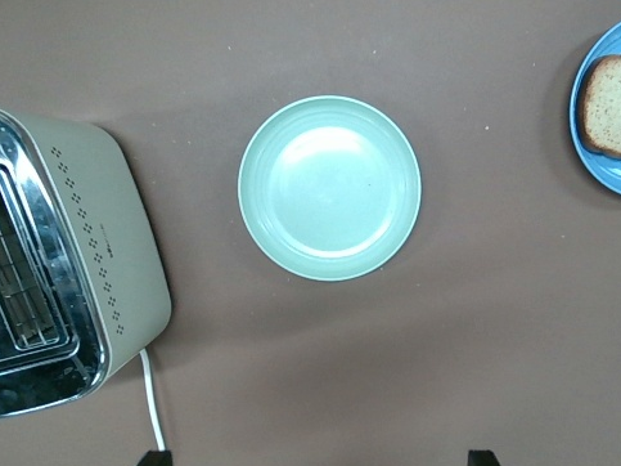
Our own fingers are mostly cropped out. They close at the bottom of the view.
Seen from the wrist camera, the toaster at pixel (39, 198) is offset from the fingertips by 9.2 inches left.
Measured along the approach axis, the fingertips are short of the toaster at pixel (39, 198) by 8.9 inches.
